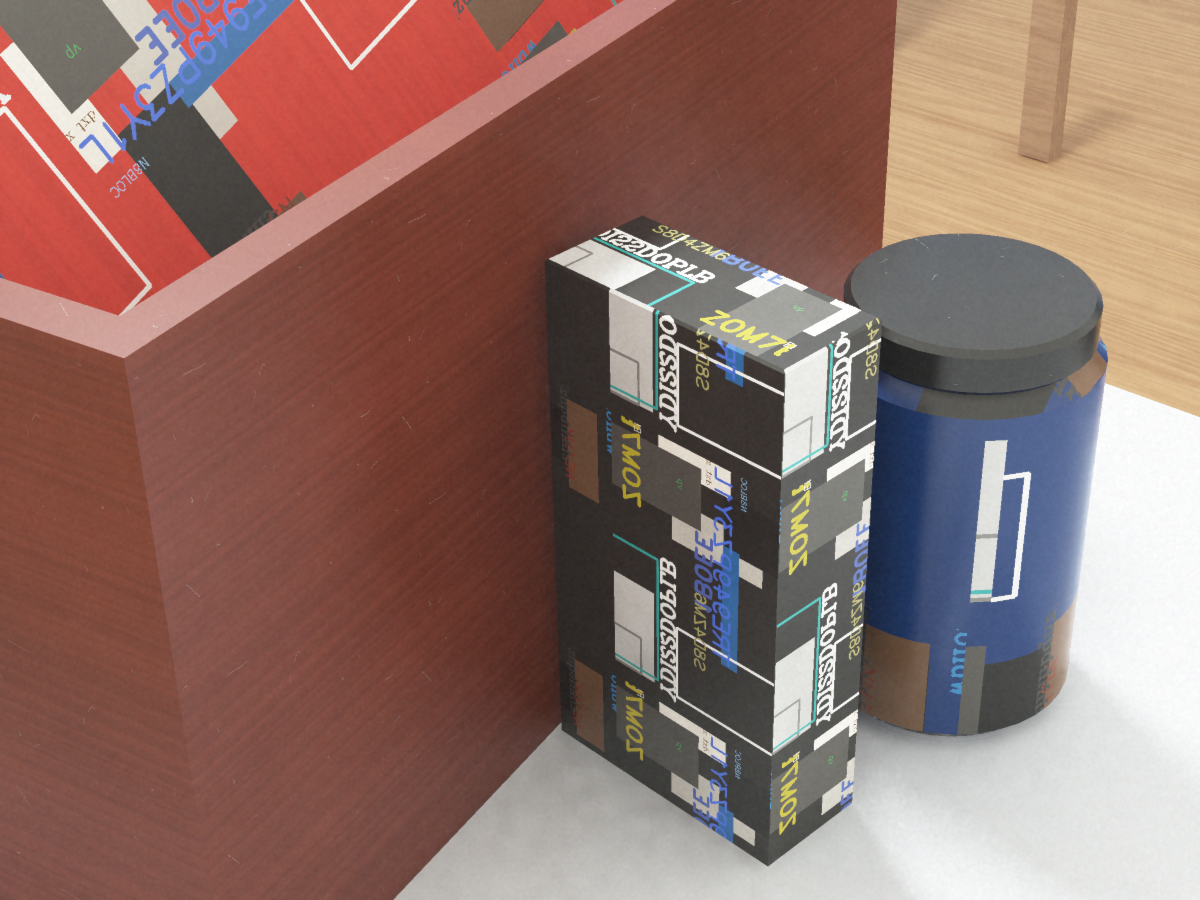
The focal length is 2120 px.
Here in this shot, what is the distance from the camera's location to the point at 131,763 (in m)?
0.527

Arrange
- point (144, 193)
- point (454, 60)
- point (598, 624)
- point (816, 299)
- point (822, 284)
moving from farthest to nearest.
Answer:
1. point (822, 284)
2. point (454, 60)
3. point (598, 624)
4. point (144, 193)
5. point (816, 299)

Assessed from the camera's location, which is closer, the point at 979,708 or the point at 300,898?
the point at 300,898

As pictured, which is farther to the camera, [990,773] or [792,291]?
[990,773]

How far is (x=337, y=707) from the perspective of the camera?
1.855 ft

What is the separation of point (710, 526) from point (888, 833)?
0.125m

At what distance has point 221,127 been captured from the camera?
62.5cm

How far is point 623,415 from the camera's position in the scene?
59.3 cm

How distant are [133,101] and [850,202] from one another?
0.937 ft

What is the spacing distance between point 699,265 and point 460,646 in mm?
131

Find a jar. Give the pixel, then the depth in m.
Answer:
(976, 477), 0.617 m

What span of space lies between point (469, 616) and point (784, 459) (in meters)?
0.116

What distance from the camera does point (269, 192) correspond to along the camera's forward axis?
636mm

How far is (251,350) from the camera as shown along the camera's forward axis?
0.490 meters

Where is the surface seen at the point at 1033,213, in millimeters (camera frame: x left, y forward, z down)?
(-523, 2556, -285)

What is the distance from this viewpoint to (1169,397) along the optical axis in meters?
2.196

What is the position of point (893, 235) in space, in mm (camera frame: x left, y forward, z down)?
(-348, 2514, -254)

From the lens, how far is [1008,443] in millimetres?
611
